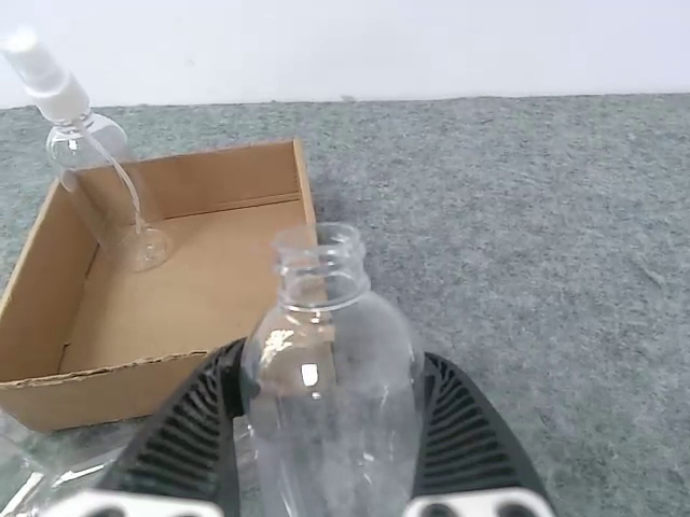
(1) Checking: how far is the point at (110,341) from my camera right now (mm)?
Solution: About 277 mm
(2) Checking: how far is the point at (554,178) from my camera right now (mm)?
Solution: About 365 mm
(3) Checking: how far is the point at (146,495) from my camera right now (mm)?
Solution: About 77 mm
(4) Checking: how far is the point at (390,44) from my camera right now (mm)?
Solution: About 425 mm
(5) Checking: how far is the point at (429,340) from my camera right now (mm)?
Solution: About 270 mm
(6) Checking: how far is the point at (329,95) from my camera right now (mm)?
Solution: About 460 mm
